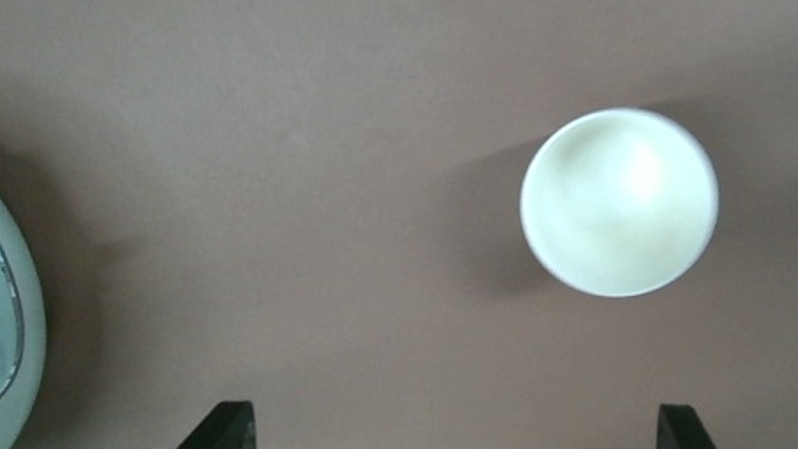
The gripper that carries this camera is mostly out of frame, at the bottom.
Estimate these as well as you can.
Is the white cup left or right of the gripper, and by how much? Answer in centimetres. right by 7.3 centimeters
Tell me the distance from the camera to the white cup. Answer in centimetres. 35.1 centimeters
To line the tool tip up with the white cup, do you move up or down in the image? up
